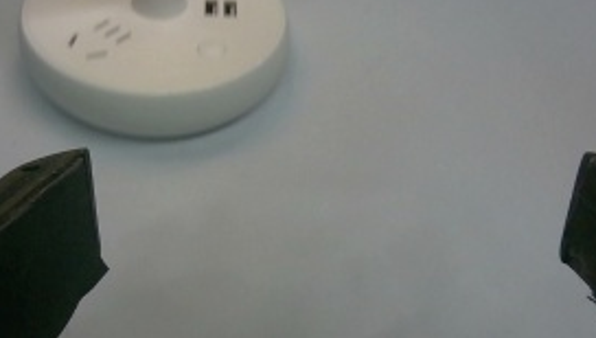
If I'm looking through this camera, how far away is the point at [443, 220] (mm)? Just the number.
200
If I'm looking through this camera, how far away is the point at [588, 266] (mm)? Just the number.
83
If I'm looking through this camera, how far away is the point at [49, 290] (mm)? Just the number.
73
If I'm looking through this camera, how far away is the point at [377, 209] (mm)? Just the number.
198
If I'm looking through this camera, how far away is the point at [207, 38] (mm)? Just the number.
200
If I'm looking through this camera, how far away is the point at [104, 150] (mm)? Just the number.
193
